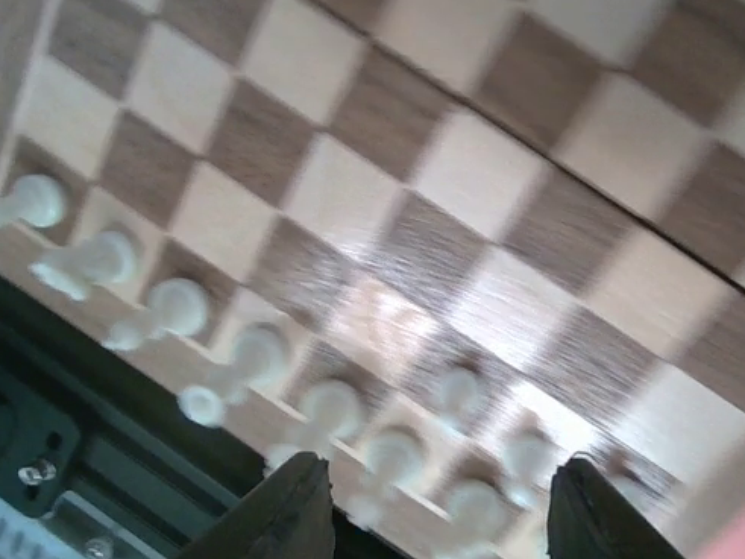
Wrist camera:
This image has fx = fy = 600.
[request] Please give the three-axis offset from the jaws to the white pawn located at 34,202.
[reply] 138 millimetres left, 10 millimetres up and 114 millimetres forward.
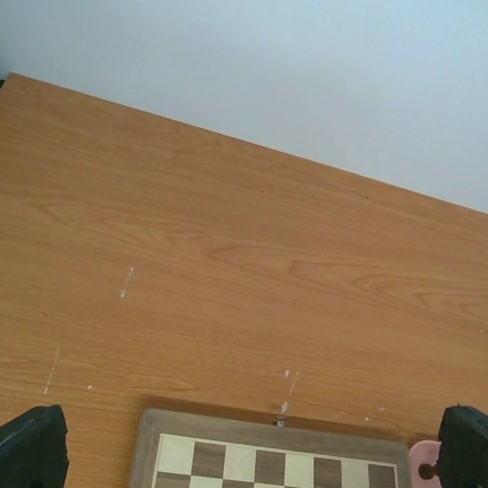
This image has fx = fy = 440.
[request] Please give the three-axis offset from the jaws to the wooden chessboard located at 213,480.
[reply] 37 millimetres left, 274 millimetres down and 219 millimetres forward.
